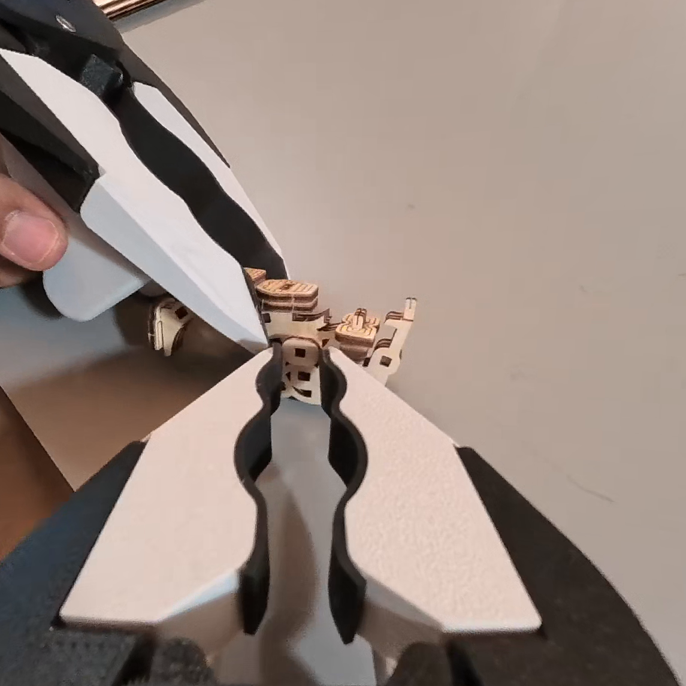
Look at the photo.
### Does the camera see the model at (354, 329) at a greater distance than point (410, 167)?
Nope.

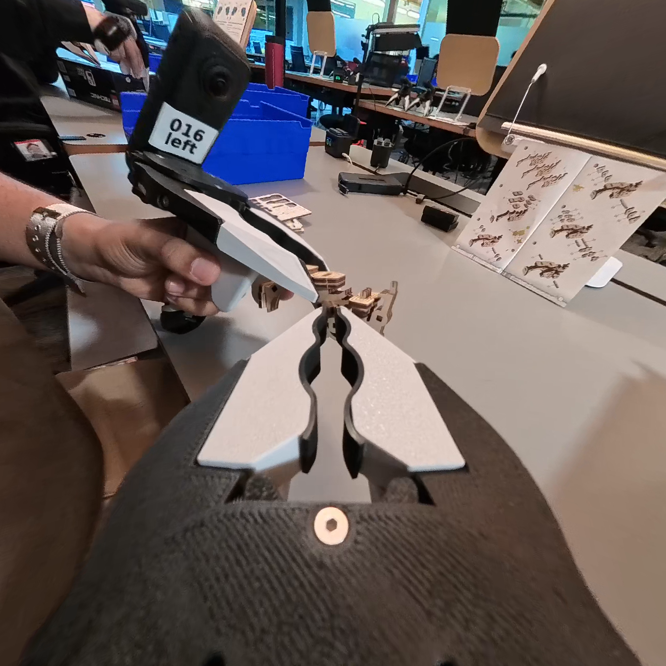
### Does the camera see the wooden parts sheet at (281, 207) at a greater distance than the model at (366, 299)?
Yep.

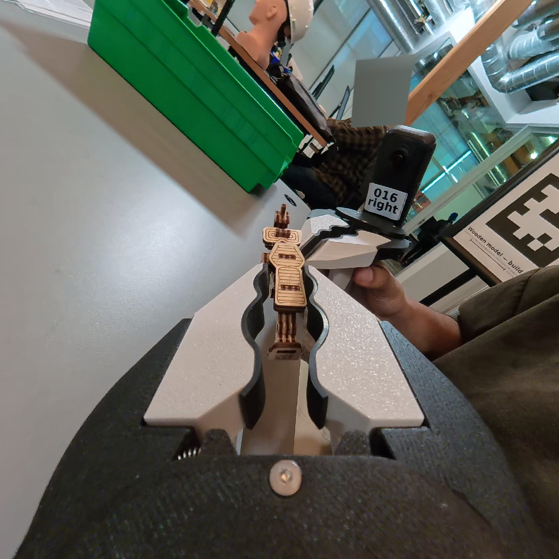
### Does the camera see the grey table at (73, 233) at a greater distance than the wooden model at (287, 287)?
Yep.

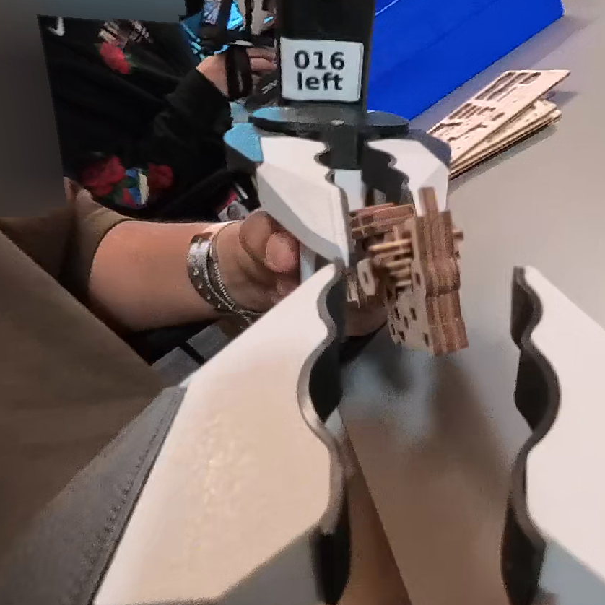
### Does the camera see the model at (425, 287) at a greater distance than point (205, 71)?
Nope.

